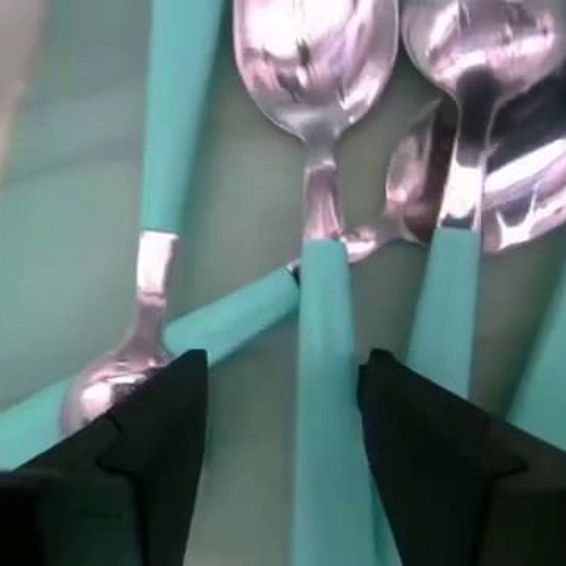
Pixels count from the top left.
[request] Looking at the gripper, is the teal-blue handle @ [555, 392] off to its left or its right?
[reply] Hmm, right.
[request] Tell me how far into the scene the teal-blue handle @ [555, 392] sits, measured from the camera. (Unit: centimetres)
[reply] That's 10.6 cm.
